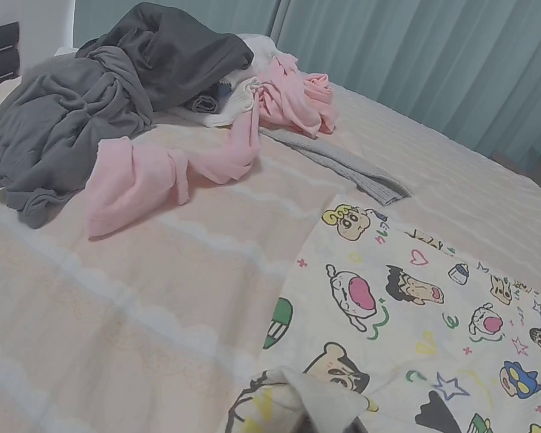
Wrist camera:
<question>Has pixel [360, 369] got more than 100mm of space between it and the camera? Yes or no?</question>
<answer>yes</answer>
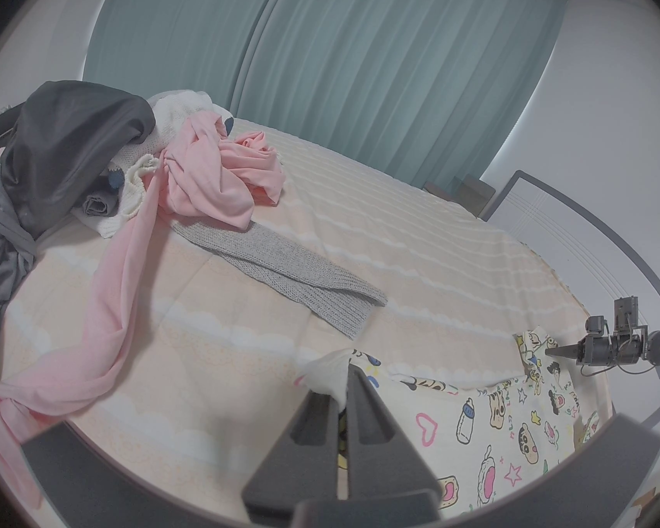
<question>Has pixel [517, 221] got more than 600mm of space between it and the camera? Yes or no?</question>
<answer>yes</answer>
